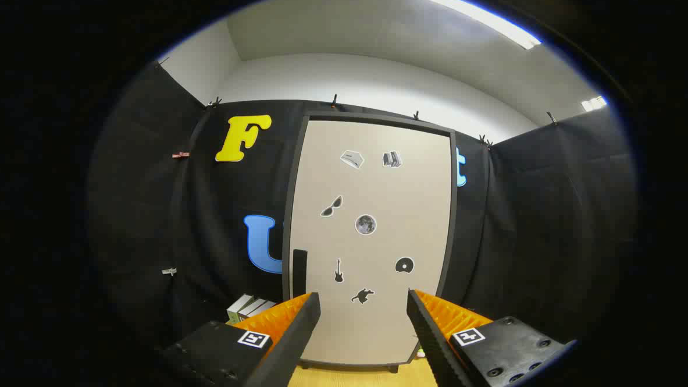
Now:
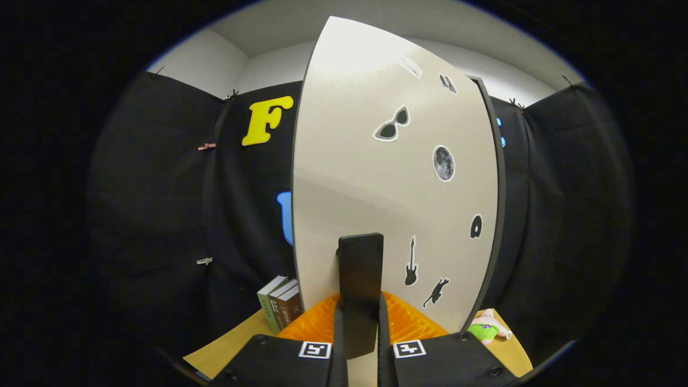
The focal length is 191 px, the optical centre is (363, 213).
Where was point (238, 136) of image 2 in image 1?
[212, 149]
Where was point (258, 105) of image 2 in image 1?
[237, 120]
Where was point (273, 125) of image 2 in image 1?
[248, 144]
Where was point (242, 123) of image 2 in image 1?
[219, 136]
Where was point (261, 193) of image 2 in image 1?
[230, 212]
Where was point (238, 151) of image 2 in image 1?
[211, 165]
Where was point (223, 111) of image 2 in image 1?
[202, 119]
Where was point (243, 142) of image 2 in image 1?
[217, 158]
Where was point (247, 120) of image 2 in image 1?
[224, 134]
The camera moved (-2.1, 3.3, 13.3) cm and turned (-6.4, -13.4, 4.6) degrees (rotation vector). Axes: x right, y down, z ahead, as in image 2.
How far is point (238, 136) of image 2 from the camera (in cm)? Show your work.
Same point in image 1: (212, 149)
Lens distortion: too large to triangulate
Depth: about 74.3 cm
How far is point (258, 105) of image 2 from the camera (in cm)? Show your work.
Same point in image 1: (237, 120)
Lens distortion: too large to triangulate
Depth: about 72.6 cm
